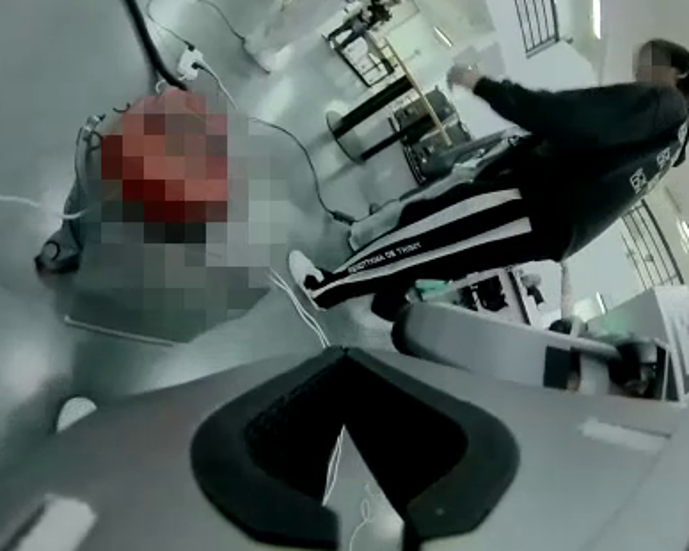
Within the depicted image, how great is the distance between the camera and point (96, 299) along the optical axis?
0.315m

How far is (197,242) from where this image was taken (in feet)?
1.249

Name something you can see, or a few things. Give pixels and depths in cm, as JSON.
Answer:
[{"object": "vacuum", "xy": [167, 159], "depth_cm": 31.5}]

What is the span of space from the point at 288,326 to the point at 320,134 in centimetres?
139.7

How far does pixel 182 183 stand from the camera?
326 millimetres

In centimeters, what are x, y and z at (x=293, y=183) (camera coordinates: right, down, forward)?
(-25.9, -45.8, 128.4)

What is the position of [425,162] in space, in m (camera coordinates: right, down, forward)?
(1.237, -1.672, 3.705)

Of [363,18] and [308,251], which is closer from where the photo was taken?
[308,251]

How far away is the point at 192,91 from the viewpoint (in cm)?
85.9

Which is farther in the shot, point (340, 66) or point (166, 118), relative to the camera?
point (340, 66)

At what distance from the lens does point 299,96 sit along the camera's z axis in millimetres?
1658

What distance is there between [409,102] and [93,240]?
4.913 metres

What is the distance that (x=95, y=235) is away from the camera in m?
0.246

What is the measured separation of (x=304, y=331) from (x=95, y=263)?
82.4 cm

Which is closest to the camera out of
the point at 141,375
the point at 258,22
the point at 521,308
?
the point at 141,375

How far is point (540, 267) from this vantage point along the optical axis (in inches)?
132.63

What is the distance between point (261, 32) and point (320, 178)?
103.1cm

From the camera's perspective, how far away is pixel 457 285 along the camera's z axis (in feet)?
6.888
